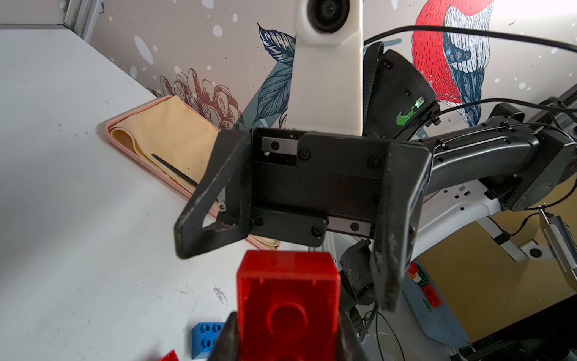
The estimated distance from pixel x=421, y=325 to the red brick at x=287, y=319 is 81 cm.
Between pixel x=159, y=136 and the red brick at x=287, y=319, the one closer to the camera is the red brick at x=287, y=319.
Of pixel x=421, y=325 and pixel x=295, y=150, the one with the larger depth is pixel x=421, y=325.
